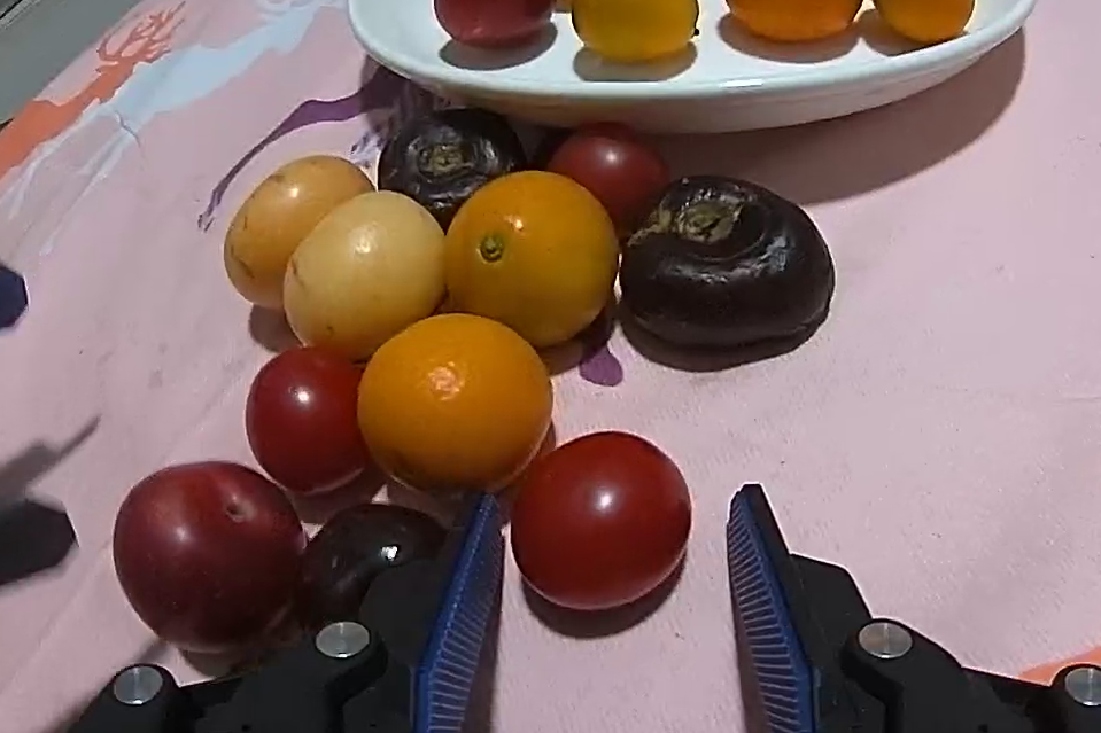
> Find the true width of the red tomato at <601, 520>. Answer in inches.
around 1.2in
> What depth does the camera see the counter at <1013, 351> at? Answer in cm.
around 13.7cm
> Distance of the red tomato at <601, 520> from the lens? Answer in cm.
around 10.9cm
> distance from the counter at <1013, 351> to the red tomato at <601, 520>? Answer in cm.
around 9.7cm
